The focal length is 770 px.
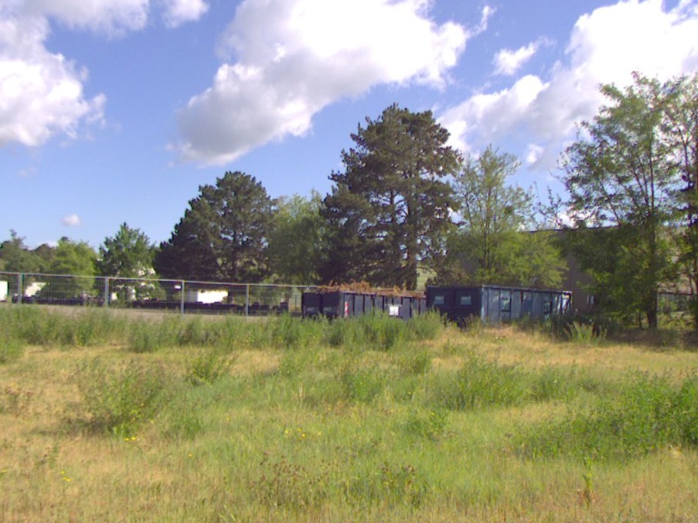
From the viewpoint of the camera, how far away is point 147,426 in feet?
26.4

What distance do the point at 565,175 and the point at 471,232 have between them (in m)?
29.8

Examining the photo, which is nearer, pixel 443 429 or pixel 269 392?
pixel 443 429

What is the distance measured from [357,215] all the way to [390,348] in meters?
49.6

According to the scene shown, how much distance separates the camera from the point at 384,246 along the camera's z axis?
6514 cm

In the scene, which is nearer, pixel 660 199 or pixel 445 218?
pixel 660 199

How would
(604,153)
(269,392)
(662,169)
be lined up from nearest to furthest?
(269,392) < (604,153) < (662,169)

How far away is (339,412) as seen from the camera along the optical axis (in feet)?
30.2

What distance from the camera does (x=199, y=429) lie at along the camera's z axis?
7711 mm

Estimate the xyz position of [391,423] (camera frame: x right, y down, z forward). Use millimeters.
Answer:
(434, 1605, 7825)

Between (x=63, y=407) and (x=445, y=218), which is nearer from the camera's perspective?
(x=63, y=407)

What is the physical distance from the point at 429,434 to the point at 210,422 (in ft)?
7.47

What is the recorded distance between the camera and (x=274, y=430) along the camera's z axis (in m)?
7.52

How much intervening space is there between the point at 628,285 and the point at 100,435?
24539mm

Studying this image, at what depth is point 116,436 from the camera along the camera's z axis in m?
7.38

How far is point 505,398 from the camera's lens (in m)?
10.3

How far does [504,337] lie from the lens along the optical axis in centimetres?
2350

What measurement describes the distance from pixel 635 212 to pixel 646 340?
14.0ft

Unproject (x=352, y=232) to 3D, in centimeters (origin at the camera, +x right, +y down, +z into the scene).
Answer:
(21, -236, 6624)

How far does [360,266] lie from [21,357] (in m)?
51.9

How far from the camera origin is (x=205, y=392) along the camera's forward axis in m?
10.1

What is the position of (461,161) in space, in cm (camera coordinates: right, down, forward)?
(1084, -930, 7641)

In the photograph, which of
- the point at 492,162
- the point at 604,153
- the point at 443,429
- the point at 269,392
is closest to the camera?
the point at 443,429
